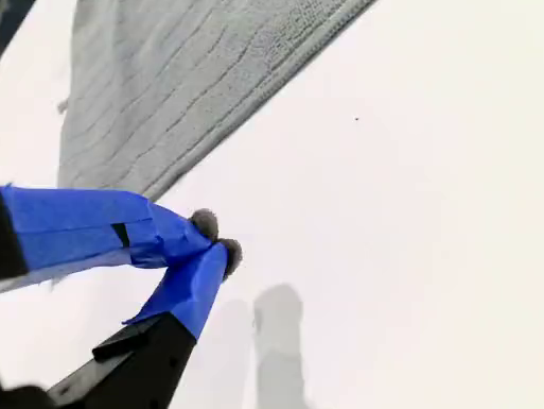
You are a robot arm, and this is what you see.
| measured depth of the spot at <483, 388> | 4 in. |
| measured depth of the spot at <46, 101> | 17 in. |
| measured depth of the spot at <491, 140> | 5 in. |
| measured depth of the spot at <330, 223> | 6 in. |
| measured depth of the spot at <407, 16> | 6 in. |
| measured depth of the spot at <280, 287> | 6 in. |
